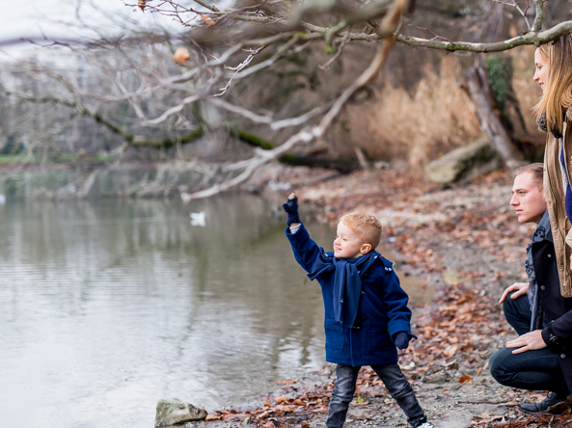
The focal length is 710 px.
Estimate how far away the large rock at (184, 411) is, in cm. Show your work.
Edges: (156, 413), (207, 413)
Actual size ~ 35.6 cm
Apparent size = 207 - 156 = 51 px
Distance = focal length * actual size / apparent size = 710 * 35.6 / 51 = 495.6 cm
